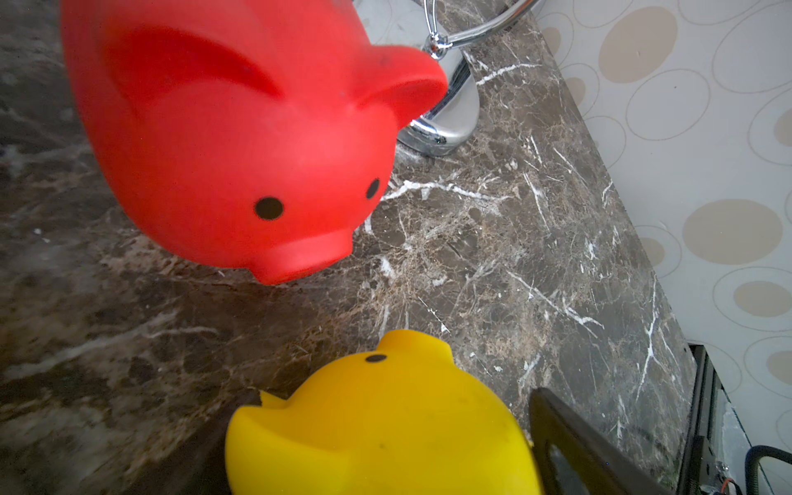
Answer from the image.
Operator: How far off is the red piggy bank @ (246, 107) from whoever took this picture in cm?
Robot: Approximately 6.4 centimeters
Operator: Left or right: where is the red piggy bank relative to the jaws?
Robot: Left
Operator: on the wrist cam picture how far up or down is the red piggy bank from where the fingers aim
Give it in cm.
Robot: Up: 8.6 centimeters
